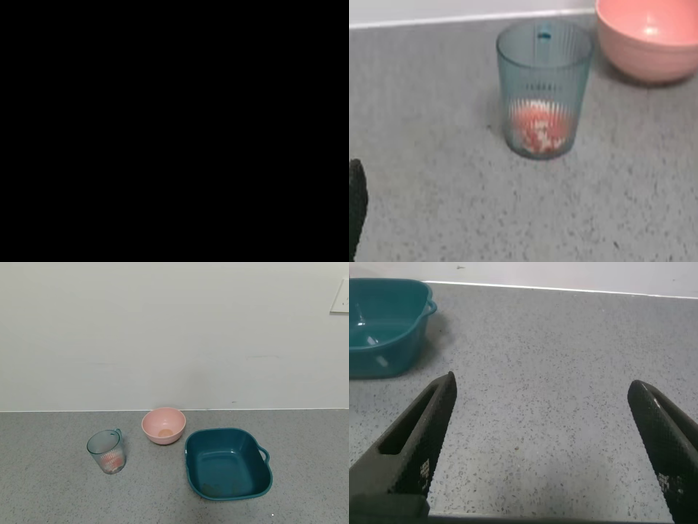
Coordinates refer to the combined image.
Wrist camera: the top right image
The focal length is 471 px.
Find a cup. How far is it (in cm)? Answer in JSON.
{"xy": [543, 87], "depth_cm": 40.3}
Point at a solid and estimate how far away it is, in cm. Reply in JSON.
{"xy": [537, 124], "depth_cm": 43.3}
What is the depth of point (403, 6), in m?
0.64
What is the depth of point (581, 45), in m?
0.43
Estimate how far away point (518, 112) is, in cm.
43.1
